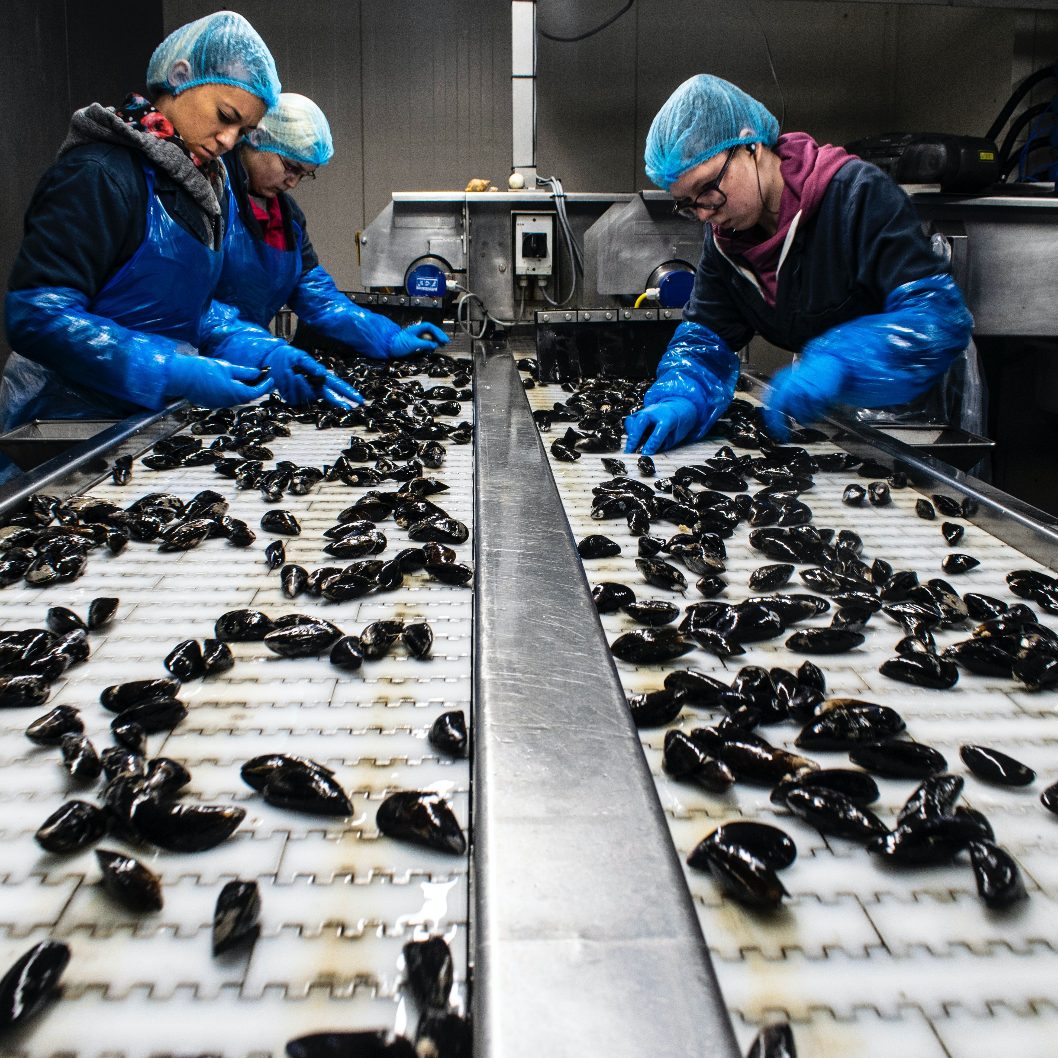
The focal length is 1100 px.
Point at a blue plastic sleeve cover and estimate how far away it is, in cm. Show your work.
Position in the image: (879, 352)
Edges: (768, 416), (965, 306)
Span in the image = √((965 − 768)² + (416 − 306)²) = 226 px
True span ≈ 37.2 cm
Depth = focal length × true span ÷ span in the image = 1100 × 37.2 ÷ 226 = 181.1 cm
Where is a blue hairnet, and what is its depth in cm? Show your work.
Position in the image: (214, 59)
Edges: (151, 56), (274, 61)
Span in the image = √((274 − 151)² + (61 − 56)²) = 123 px
True span ≈ 22.5 cm
Depth = focal length × true span ÷ span in the image = 1100 × 22.5 ÷ 123 = 201.2 cm
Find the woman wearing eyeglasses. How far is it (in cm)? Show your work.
Position in the image: (792, 271)
Edges: (687, 81), (865, 405)
Span in the image = √((865 − 687)² + (405 − 81)²) = 370 px
True span ≈ 65.8 cm
Depth = focal length × true span ÷ span in the image = 1100 × 65.8 ÷ 370 = 195.6 cm
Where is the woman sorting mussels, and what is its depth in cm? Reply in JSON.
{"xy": [146, 254], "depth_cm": 197.5}
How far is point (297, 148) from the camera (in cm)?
248.3
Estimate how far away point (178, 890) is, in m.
0.787
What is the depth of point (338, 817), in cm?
84.9
